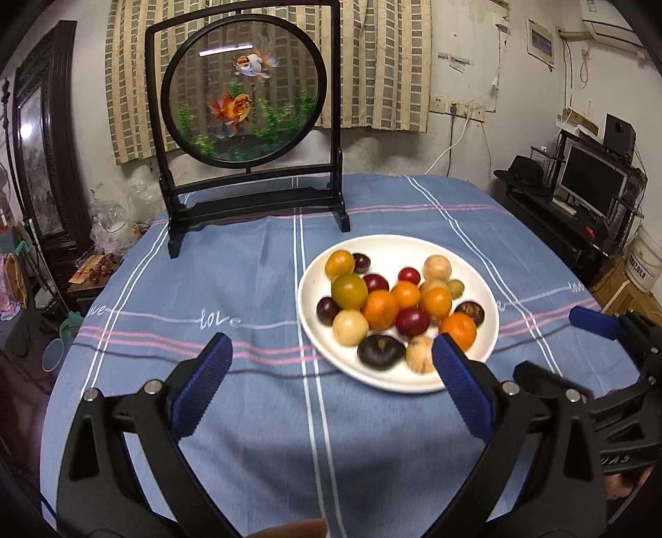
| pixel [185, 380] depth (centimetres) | 7 |
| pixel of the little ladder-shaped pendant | not visible |
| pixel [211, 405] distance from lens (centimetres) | 21 |
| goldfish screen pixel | [244, 86] |
